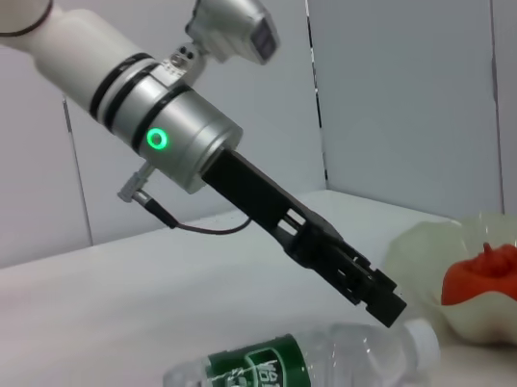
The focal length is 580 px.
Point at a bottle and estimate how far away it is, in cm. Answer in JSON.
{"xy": [337, 355], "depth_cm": 37.9}
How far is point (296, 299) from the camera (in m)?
0.585
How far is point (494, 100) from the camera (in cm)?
68.6
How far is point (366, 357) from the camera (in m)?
0.384
